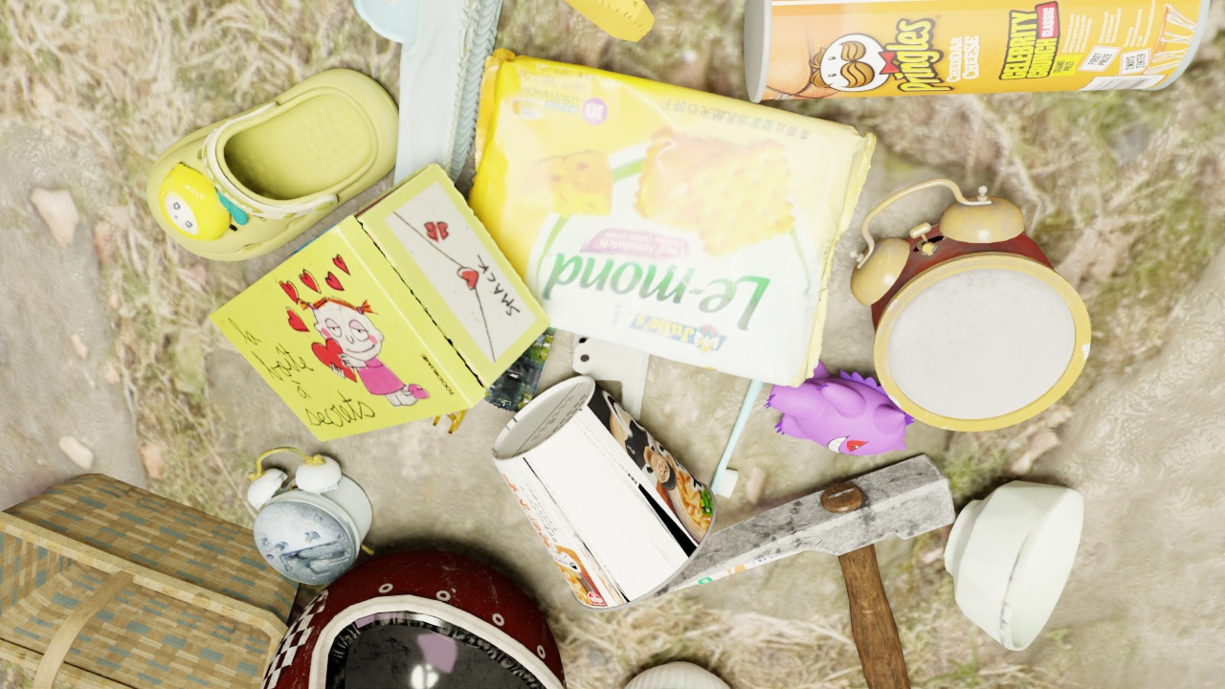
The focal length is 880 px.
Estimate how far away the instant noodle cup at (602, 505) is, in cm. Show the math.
Edge pixels: (514, 414), (675, 574)
True span across the line of sight ≈ 15.6 cm
Span in pixels = √((675 - 514)² + (574 - 414)²) = 227 px
Depth = focal length × true span / span in pixels = 880 × 15.6 / 227 = 60.5 cm
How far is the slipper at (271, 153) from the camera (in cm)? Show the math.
Edge pixels: (158, 225), (398, 112)
True span across the line of sight ≈ 17.1 cm
Span in pixels = √((398 - 158)² + (225 - 112)²) = 265 px
Depth = focal length × true span / span in pixels = 880 × 17.1 / 265 = 56.8 cm
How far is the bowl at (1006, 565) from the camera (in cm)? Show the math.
Edge pixels: (1013, 481), (1013, 650)
True span across the line of sight ≈ 11.7 cm
Span in pixels = 650 - 481 = 169 px
Depth = focal length × true span / span in pixels = 880 × 11.7 / 169 = 60.9 cm
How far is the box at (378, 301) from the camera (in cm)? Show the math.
Edge pixels: (279, 396), (494, 240)
True span across the line of sight ≈ 16.6 cm
Span in pixels = √((494 - 279)² + (396 - 240)²) = 266 px
Depth = focal length × true span / span in pixels = 880 × 16.6 / 266 = 54.9 cm
